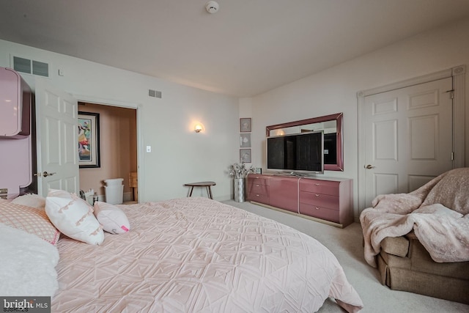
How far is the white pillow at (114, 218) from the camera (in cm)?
133.8
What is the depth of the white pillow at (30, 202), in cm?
143.2
